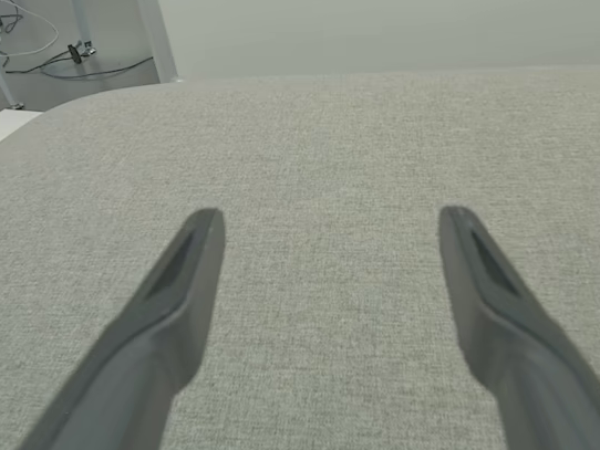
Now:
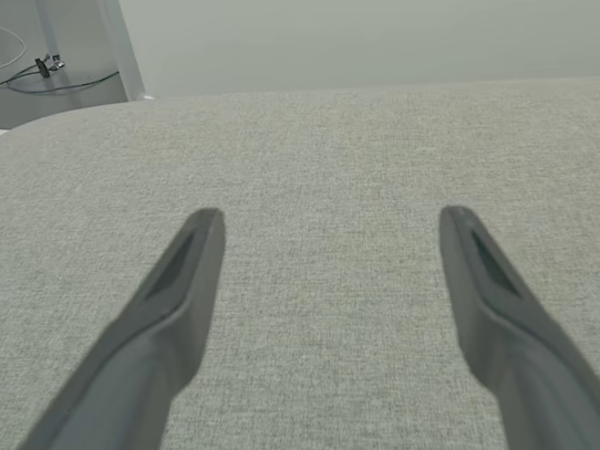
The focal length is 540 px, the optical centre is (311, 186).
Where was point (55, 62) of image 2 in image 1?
[87, 48]
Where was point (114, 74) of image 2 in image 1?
[147, 59]
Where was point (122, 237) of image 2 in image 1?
[165, 207]
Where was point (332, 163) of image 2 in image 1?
[368, 141]
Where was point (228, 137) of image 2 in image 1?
[265, 116]
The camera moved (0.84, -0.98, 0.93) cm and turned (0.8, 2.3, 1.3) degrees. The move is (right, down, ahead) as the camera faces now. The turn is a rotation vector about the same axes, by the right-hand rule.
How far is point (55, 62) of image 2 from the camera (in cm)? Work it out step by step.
Same point in image 1: (87, 48)
Lens distortion: small
With the camera's turn undone = (87, 48) rotated by (-0.8, -2.3, -1.3) degrees = (59, 59)
Disparity in x = 59 - 55 = 4 px, too small to triangulate
Depth by eye ~ 159.5 cm
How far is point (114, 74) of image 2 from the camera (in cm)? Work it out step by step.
Same point in image 1: (147, 59)
Lens distortion: small
With the camera's turn undone = (147, 59) rotated by (-0.8, -2.3, -1.3) degrees = (121, 69)
Disparity in x = 121 - 114 = 7 px, too small to triangulate
Depth by eye ~ 151.4 cm
